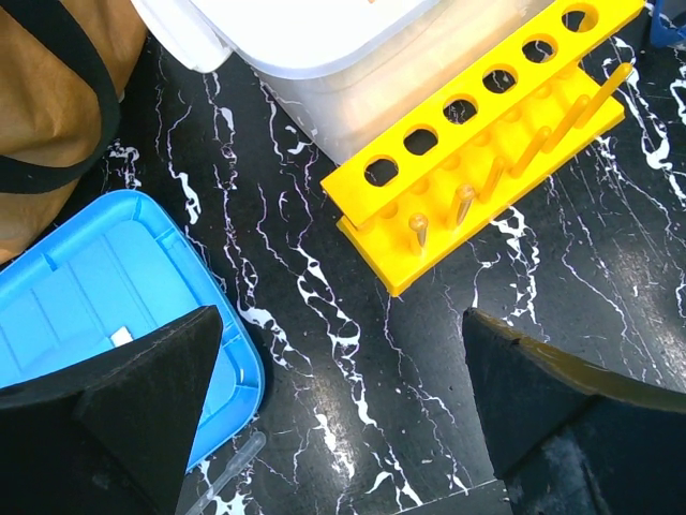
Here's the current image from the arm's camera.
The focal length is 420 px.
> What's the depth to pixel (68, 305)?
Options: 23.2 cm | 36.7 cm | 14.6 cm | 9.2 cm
36.7 cm
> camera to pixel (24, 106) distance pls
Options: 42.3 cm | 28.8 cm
28.8 cm
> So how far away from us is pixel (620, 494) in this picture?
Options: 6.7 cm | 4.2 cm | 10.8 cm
6.7 cm
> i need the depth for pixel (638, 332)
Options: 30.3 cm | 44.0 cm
30.3 cm
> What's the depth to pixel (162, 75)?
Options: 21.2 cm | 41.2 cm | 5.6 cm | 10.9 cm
41.2 cm
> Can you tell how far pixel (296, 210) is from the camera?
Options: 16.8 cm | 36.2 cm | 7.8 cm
36.2 cm
